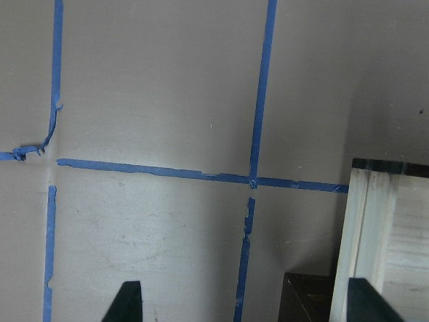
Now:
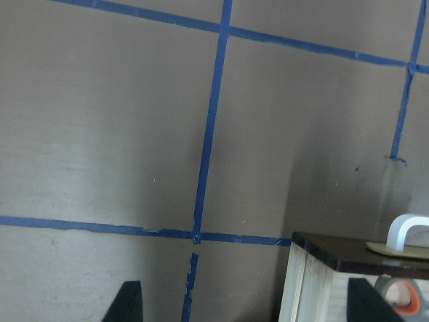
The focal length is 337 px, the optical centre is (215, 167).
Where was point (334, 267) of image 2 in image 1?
[399, 171]
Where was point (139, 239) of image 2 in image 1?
[198, 183]
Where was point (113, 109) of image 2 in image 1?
[172, 57]
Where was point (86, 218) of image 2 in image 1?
[149, 162]
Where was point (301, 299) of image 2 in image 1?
[363, 218]
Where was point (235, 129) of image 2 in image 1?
[290, 72]
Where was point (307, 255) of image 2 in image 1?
[370, 173]
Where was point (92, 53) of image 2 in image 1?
[152, 4]
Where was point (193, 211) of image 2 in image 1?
[249, 156]
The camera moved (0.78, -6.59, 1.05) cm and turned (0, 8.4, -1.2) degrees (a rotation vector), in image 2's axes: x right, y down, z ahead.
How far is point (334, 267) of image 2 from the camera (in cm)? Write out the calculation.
Same point in image 1: (399, 171)
Lens distortion: small
With the camera's turn undone = (399, 171) rotated by (0, -8.4, 1.2) degrees = (339, 174)
Parallax in y = 174 - 267 = -93 px
Pixels from centre = 174 - 167 = 7 px
Depth = (focal length * move down - pixels from centre * move ahead) / parallax = (337 * (-6.59) - 7 * 1.05) / (-93) = (-2220.83 - 7.35) / (-93) = -2228.18 / (-93) = 24.0 cm
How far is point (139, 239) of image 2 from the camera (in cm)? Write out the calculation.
Same point in image 1: (198, 183)
Lens distortion: small
With the camera's turn undone = (198, 183) rotated by (0, -8.4, 1.2) degrees = (147, 182)
Parallax in y = 182 - 239 = -57 px
Pixels from centre = 182 - 167 = 15 px
Depth = (focal length * move down - pixels from centre * move ahead) / parallax = (337 * (-6.59) - 15 * 1.05) / (-57) = (-2220.83 - 15.75) / (-57) = -2236.58 / (-57) = 39.2 cm
